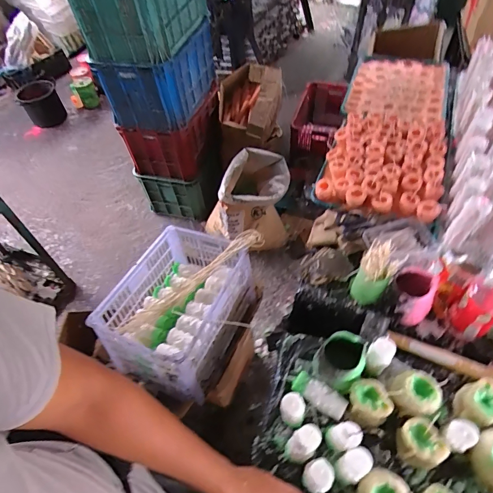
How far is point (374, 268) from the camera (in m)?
0.744
